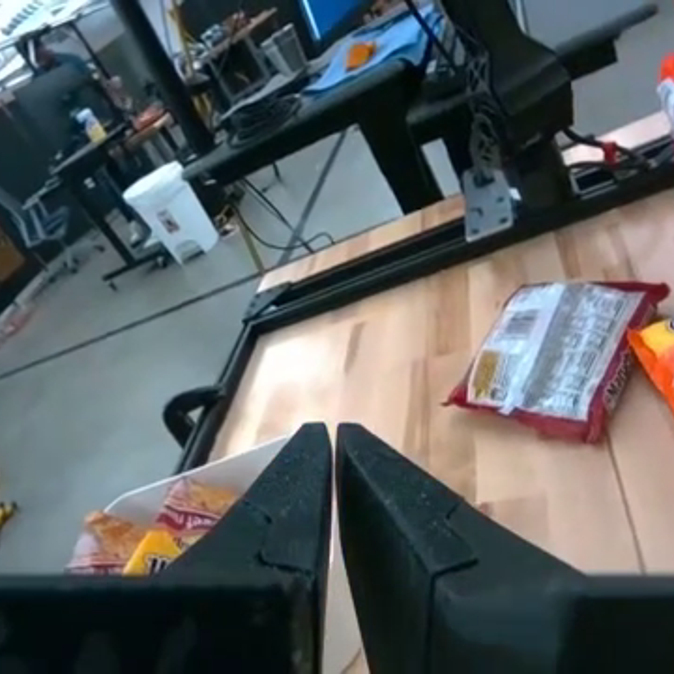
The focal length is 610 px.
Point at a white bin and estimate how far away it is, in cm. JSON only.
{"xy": [161, 195], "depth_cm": 419.8}
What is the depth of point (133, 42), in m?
1.085
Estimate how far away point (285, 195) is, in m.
4.156
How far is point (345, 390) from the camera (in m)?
0.584
